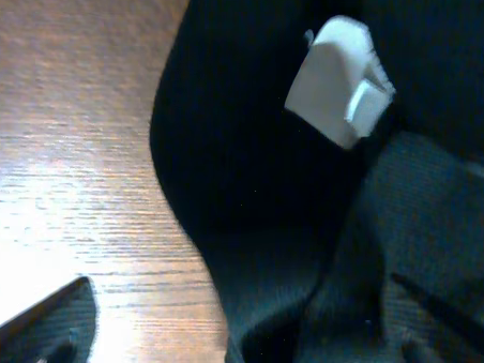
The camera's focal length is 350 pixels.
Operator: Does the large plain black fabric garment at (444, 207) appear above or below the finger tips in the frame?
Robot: above
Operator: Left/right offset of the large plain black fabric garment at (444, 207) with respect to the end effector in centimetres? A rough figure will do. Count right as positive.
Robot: 6
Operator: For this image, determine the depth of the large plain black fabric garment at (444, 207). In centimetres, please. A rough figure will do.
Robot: 10
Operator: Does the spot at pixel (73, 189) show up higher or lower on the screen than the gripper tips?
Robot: higher
